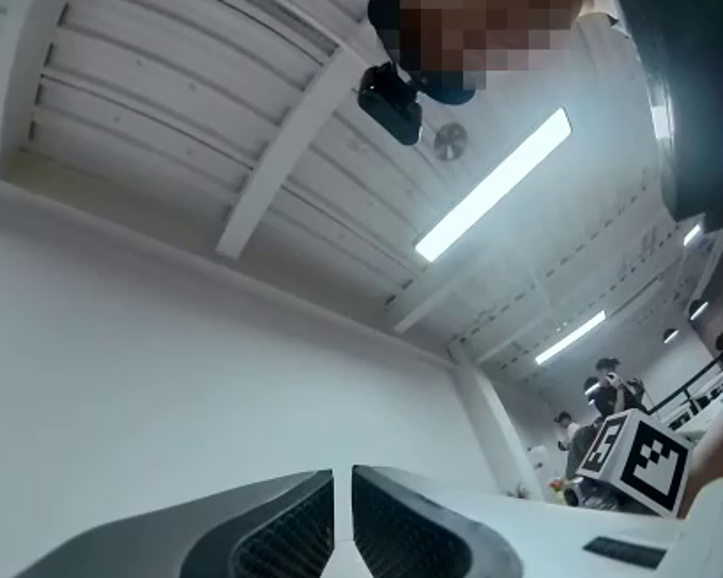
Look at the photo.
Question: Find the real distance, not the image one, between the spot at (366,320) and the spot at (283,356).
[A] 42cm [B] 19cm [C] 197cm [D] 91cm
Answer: [D]

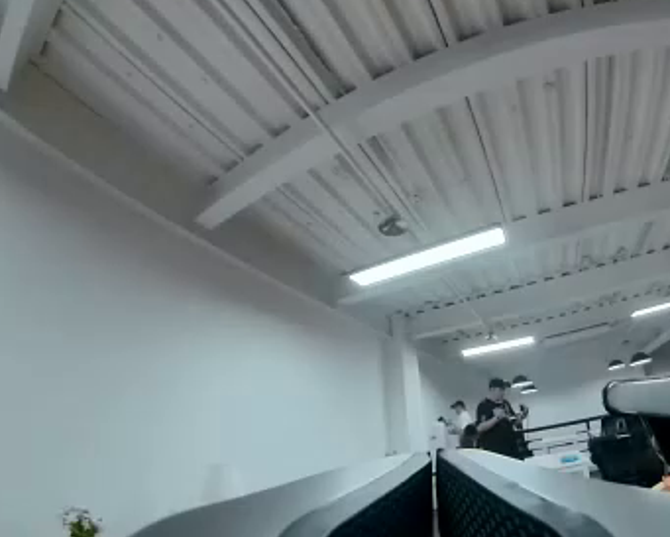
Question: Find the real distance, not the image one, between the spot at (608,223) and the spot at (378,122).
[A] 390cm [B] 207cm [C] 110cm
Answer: [B]

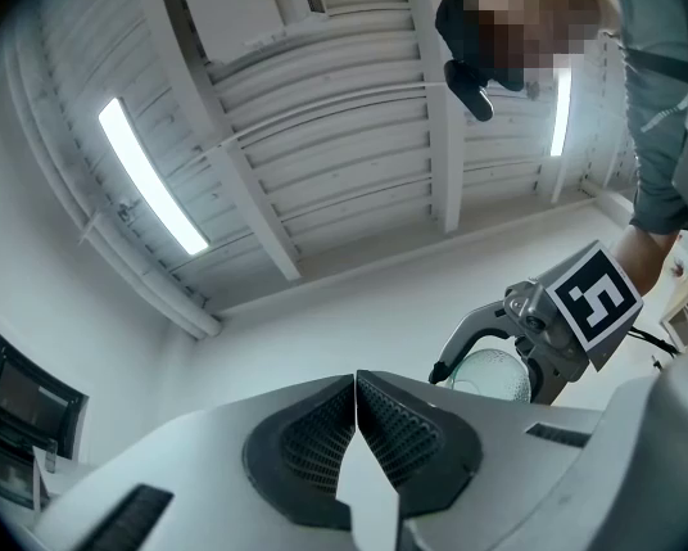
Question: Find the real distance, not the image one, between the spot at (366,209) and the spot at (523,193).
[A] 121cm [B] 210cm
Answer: [B]

